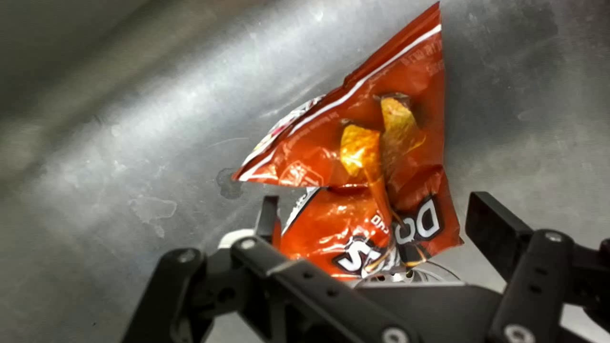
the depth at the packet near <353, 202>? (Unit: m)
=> 0.188
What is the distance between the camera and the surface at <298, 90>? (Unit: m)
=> 0.216
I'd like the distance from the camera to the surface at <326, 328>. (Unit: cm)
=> 7.8
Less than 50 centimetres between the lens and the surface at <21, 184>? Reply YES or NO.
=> YES.
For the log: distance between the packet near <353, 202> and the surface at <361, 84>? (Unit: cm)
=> 6.2
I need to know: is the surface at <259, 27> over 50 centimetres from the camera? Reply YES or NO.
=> NO.
